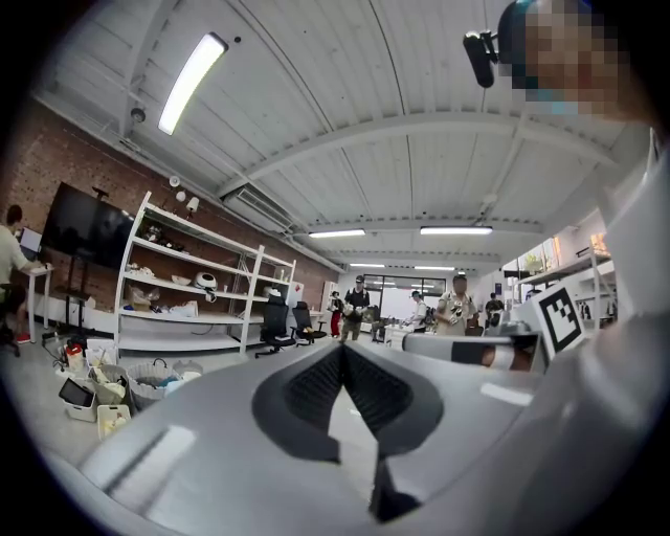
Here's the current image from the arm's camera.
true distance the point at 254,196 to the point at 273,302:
190.4 centimeters.
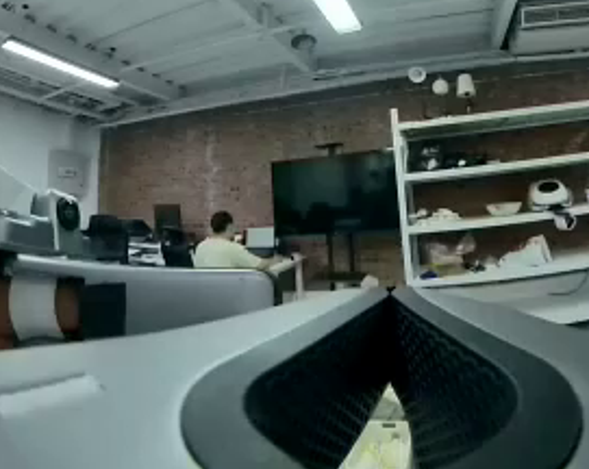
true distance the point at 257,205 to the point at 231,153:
71.9 centimeters.
